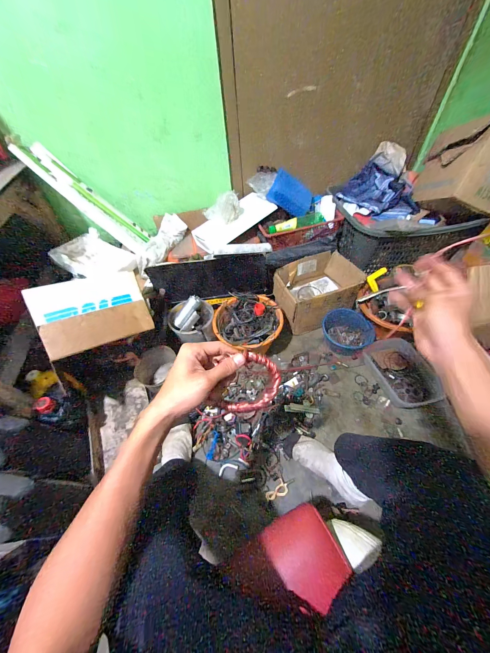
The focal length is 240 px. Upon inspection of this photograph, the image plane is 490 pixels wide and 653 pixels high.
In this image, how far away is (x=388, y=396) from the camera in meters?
0.804

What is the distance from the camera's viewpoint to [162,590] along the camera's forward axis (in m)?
0.433

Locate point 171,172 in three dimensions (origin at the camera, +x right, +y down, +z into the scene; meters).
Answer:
(-0.289, -0.606, 0.939)

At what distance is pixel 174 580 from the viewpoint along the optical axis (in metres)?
0.453

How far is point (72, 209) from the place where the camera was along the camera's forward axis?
0.905 meters

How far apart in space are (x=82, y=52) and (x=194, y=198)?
0.482 metres

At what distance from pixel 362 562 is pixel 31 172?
1329 millimetres

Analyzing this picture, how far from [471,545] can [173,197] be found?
1.235m

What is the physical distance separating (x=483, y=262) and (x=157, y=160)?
1309 millimetres

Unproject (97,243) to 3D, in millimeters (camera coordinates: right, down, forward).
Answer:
(-585, -329, 942)

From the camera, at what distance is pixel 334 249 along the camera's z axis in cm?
101.9

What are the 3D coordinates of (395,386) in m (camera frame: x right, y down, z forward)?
(0.511, 0.203, 0.809)

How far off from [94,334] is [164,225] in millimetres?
575

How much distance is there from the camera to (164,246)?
93.2 centimetres

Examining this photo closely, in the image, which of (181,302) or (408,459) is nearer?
(408,459)

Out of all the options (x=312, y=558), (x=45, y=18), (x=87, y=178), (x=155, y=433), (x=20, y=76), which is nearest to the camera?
(x=155, y=433)

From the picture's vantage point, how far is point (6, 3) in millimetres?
548

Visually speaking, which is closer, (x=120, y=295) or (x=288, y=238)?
(x=120, y=295)

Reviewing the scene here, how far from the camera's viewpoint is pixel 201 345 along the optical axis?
31.3 centimetres

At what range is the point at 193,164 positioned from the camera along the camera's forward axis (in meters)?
0.932

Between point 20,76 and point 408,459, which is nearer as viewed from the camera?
point 408,459

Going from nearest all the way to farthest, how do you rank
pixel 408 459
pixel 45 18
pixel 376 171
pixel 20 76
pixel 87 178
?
pixel 408 459, pixel 45 18, pixel 20 76, pixel 87 178, pixel 376 171

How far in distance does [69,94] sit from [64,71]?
4.8 centimetres
